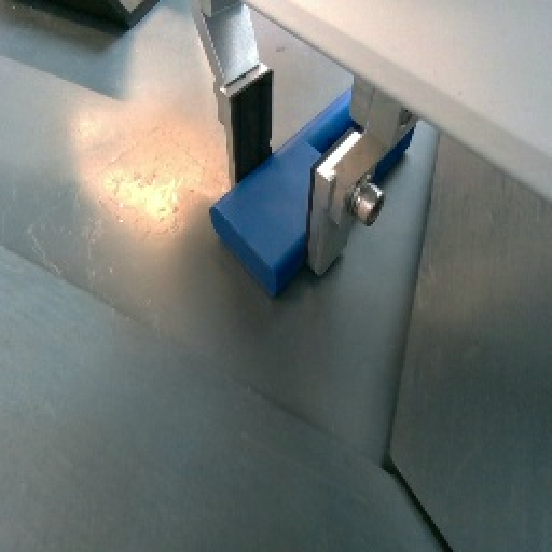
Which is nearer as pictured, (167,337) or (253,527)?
(253,527)

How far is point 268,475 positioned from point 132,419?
1.36 inches

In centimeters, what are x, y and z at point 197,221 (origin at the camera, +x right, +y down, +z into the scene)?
(-3.3, -1.9, 15.3)

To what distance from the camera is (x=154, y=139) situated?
178 mm

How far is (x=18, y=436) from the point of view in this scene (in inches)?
2.61

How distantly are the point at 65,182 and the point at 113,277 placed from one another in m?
0.055

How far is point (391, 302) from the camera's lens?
13.6cm

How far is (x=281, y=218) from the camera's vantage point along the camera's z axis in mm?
141

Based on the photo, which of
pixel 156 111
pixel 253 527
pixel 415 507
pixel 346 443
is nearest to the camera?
pixel 253 527

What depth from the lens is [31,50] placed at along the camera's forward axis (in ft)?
0.703

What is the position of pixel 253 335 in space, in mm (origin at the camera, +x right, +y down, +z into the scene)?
(-6, 17, 129)

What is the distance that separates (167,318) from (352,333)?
0.237 ft

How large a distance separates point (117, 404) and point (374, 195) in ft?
0.301

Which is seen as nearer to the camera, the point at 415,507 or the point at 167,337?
the point at 415,507

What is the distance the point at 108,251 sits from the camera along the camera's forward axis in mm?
145

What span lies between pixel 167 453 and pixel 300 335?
2.56 inches

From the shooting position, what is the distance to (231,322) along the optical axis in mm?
131

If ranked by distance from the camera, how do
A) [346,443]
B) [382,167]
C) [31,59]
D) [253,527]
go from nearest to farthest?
[253,527] → [346,443] → [382,167] → [31,59]

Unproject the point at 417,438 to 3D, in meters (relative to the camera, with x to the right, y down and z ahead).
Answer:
(0.043, 0.036, 0.097)

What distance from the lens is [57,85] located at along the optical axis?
0.650ft

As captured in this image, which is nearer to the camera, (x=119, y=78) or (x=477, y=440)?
(x=477, y=440)

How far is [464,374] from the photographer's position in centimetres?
9.6

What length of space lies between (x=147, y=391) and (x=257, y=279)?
0.058 m
